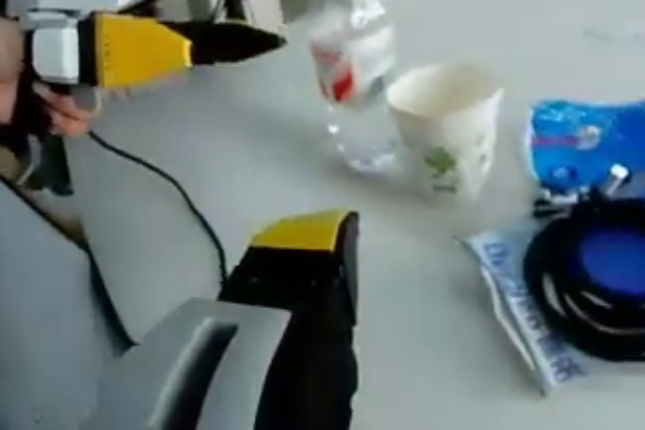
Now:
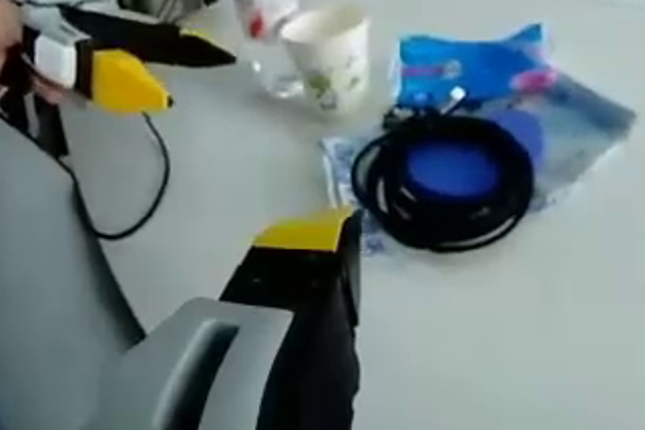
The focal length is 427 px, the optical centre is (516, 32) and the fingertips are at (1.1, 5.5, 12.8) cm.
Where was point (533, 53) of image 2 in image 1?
out of view
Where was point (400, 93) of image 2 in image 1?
[536, 169]
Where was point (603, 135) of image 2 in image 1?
out of view
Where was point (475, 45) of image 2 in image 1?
[615, 109]
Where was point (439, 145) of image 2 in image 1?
[609, 235]
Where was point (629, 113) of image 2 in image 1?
out of view
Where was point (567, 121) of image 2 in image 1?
out of view
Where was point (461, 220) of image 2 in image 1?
out of view
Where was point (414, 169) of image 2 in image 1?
[590, 267]
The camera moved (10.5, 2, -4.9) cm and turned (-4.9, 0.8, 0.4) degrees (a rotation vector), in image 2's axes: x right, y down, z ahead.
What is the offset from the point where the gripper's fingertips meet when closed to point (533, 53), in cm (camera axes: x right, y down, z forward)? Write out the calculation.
Same point in image 1: out of view, so can't triangulate
Estimated depth ≈ 36.6 cm
Right of the camera = (x − centre x) × depth / focal length = (533 − 516) × 36.6 / 427 = 1.5 cm
Down from the camera = (y − centre y) × depth / focal length = (53 − 32) × 36.6 / 427 = 1.8 cm
From the fingertips = (right, down, depth) − fingertips = (1.5, 1.8, 36.6) − (1.1, 5.5, 12.8) = (0.4, -3.7, 23.8) cm
Between the fingers? no
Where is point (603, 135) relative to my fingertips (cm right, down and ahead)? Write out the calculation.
Same point in image 1: out of view, so can't triangulate
Estimated depth ≈ 29.2 cm
Right of the camera ≈ 6.2 cm
Down from the camera ≈ 7.3 cm
From the fingertips = (right, down, depth) − fingertips = (6.2, 7.3, 29.2) − (1.1, 5.5, 12.8) = (5.1, 1.8, 16.4) cm
Between the fingers? no
